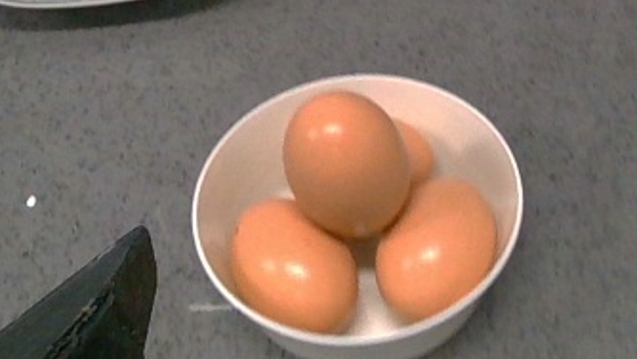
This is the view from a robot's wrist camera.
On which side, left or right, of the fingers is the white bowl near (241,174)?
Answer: left
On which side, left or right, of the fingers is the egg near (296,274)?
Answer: left
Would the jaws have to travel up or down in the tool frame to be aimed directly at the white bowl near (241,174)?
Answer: down
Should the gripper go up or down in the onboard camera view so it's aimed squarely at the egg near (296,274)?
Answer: down
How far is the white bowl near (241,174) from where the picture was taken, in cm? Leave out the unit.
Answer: 29.7
